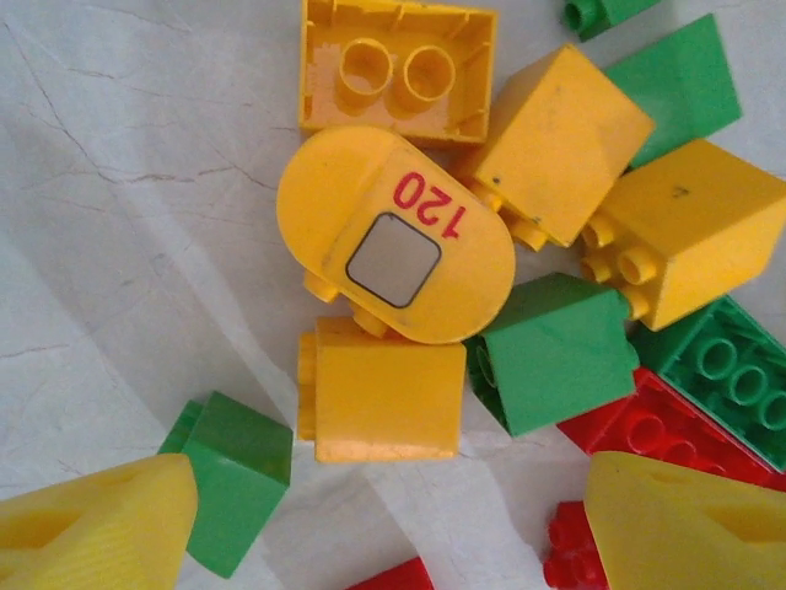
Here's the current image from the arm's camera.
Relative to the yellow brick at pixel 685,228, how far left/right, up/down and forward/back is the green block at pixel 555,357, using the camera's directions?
30 mm to the left, 33 mm down, 9 mm forward
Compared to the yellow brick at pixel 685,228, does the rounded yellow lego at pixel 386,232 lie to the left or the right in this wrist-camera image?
Left
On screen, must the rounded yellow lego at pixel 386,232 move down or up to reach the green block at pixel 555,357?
Down
